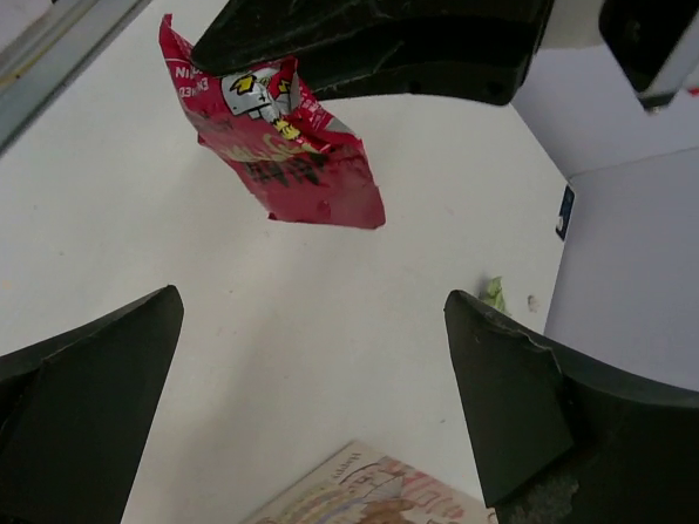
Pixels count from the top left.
Prompt: What's the distance from the claw tips to the packet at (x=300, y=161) (centimeters)? No need to be exact. Answer in a sentence.
Response: It measures 6 cm.

